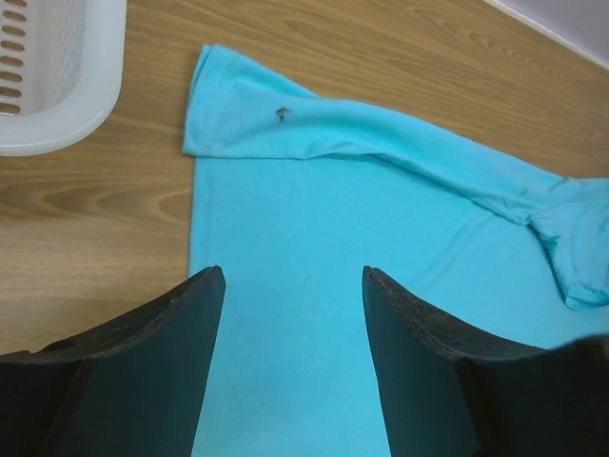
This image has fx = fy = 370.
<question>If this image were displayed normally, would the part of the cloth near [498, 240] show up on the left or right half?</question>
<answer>right</answer>
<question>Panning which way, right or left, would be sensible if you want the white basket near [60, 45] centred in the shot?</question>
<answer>left</answer>
